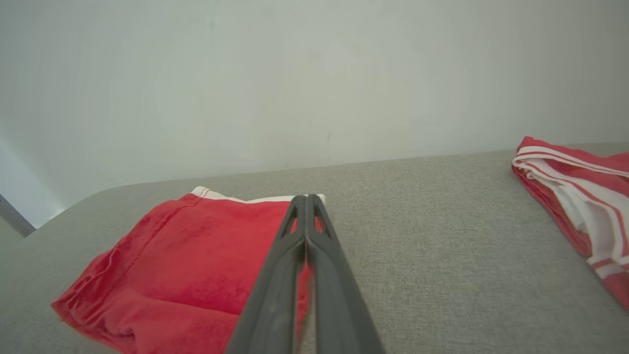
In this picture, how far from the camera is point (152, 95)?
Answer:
Roughly 21.9 in from the viewpoint.
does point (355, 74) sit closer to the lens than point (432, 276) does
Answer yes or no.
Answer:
No.
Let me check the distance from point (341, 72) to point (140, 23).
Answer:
Best guess: 16.9 in.
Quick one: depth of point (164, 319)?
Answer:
Roughly 5.8 in from the viewpoint.
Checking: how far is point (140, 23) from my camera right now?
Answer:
Looks like 18.6 in.
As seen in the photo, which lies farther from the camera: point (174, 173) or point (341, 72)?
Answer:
Point (174, 173) lies farther out.
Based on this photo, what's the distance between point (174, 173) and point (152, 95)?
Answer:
About 8.3 in apart.
